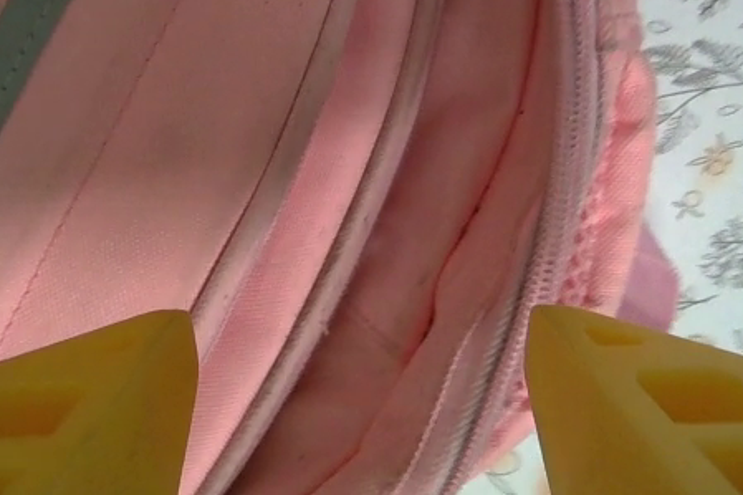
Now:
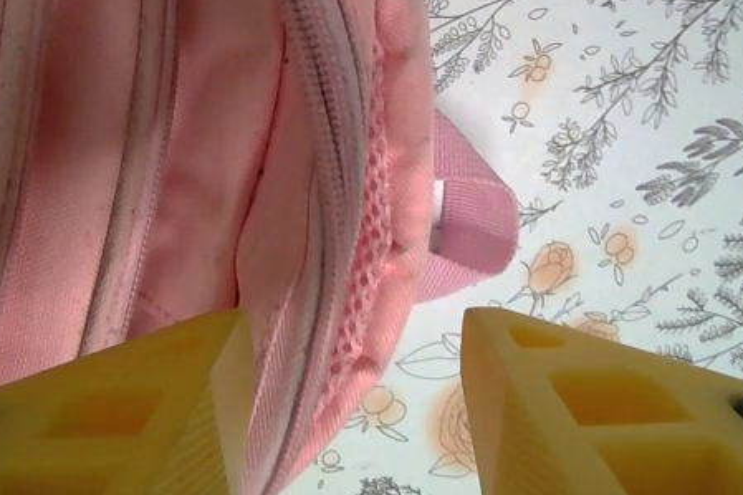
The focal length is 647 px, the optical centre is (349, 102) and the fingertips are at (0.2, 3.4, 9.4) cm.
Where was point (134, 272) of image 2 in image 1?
[348, 275]
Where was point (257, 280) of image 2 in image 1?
[452, 305]
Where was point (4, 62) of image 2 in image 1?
[313, 70]
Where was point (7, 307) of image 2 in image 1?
[247, 278]
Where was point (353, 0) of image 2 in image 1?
[609, 66]
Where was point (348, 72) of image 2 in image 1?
[590, 126]
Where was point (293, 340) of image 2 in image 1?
[476, 366]
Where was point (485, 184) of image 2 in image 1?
[651, 262]
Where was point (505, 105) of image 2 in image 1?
[678, 191]
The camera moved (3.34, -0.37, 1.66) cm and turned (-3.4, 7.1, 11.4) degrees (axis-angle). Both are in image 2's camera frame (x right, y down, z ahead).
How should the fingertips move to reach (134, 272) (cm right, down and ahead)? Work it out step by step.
In image 1: (348, 275)
Lens distortion: small
With the camera's turn undone = (348, 275) rotated by (3.4, -7.1, -11.4) degrees = (299, 240)
Shift in x = 299 − 134 = 165 px
Pixels from centre = 299 − 349 = -50 px
Depth = (focal length × move right − pixels from centre × move ahead) ÷ shift = (647 × 3.34 − (-50) × 1.66) ÷ 165 = (2160.98 − (-83)) ÷ 165 = 2243.98 ÷ 165 = 13.6 cm
Right of the camera = (x − centre x) × depth ÷ focal length = (134 − 349) × 13.6 ÷ 647 = -4.5 cm
Down from the camera = (y − centre y) × depth ÷ focal length = (272 − 102) × 13.6 ÷ 647 = 3.6 cm
From the fingertips = (right, down, depth) − fingertips = (-4.5, 3.6, 13.6) − (0.2, 3.4, 9.4) = (-4.7, 0.2, 4.2) cm
Between the fingers? no
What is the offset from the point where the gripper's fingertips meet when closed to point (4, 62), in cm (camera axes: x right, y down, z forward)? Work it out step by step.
In image 1: (313, 70)
Lens distortion: small
With the camera's turn undone = (313, 70) rotated by (3.4, -7.1, -11.4) degrees = (222, 47)
Shift in x = 222 − 4 = 218 px
Pixels from centre = 222 − 349 = -127 px
Depth = (focal length × move right − pixels from centre × move ahead) ÷ shift = (647 × 3.34 − (-127) × 1.66) ÷ 218 = (2160.98 − (-210.82)) ÷ 218 = 2371.8 ÷ 218 = 10.9 cm
Right of the camera = (x − centre x) × depth ÷ focal length = (4 − 349) × 10.9 ÷ 647 = -5.8 cm
Down from the camera = (y − centre y) × depth ÷ focal length = (62 − 102) × 10.9 ÷ 647 = -0.7 cm
From the fingertips = (right, down, depth) − fingertips = (-5.8, -0.7, 10.9) − (0.2, 3.4, 9.4) = (-6.0, -4.1, 1.5) cm
Between the fingers? no
